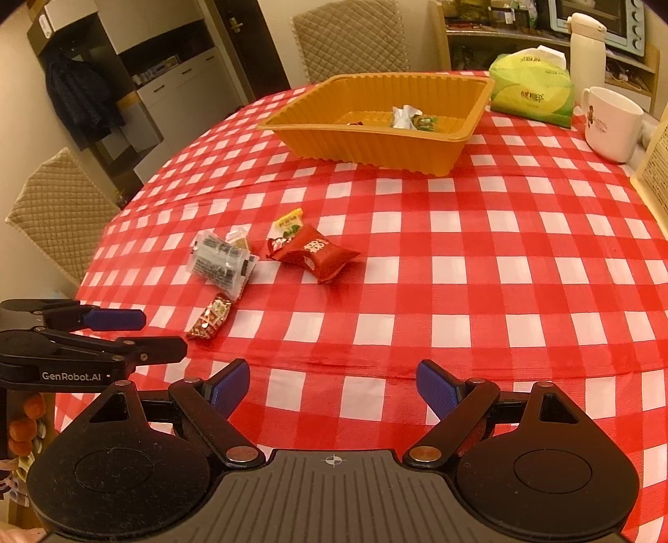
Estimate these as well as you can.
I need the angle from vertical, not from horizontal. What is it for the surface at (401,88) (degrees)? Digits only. 15
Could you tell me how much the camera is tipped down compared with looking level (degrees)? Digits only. 48
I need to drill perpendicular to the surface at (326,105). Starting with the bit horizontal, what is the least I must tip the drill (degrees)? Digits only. 15
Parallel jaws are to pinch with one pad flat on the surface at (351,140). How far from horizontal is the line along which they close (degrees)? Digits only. 17
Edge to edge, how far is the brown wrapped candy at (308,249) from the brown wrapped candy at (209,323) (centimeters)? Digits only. 5
